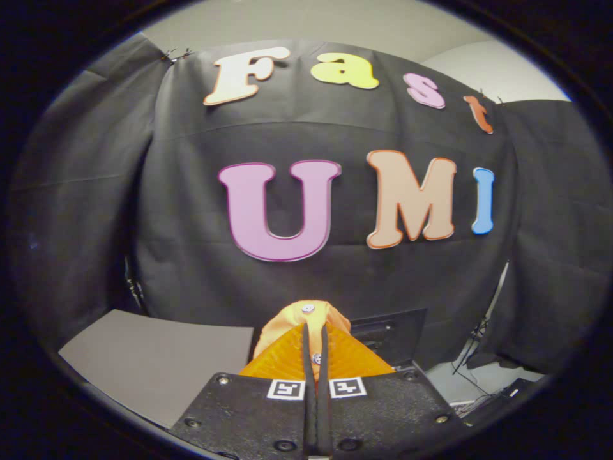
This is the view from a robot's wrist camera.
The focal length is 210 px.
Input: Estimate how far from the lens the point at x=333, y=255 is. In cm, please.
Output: 56.4
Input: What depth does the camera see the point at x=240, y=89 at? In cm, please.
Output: 47.2
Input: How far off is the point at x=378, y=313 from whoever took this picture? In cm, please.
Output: 59.5
